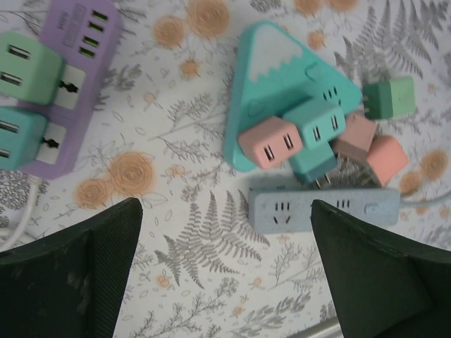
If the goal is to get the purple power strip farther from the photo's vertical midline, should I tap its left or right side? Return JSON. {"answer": "right"}
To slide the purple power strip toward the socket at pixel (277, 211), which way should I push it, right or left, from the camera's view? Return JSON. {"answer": "right"}
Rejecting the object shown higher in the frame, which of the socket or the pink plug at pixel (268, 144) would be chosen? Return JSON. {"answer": "the socket"}
